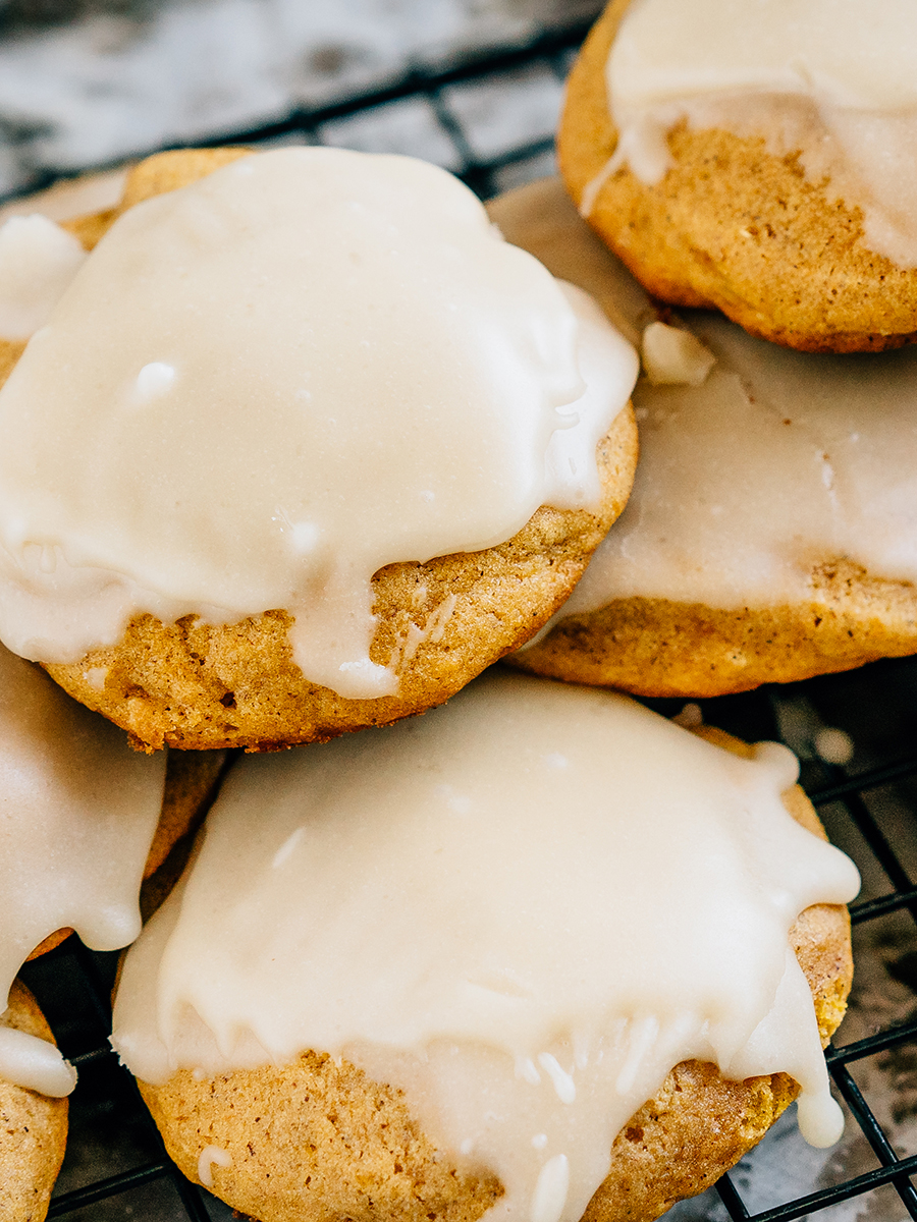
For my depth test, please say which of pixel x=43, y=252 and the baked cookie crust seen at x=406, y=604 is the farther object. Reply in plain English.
Between pixel x=43, y=252 and the baked cookie crust seen at x=406, y=604, the object deeper in the scene is pixel x=43, y=252.
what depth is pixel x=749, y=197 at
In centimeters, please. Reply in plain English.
The distance between the camera and pixel x=749, y=197 comes out to 19.5 centimetres.
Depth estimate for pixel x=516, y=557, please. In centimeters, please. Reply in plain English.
From the look of it, pixel x=516, y=557 is 18.4 centimetres from the camera.
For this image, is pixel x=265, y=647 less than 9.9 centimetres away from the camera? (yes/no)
No.
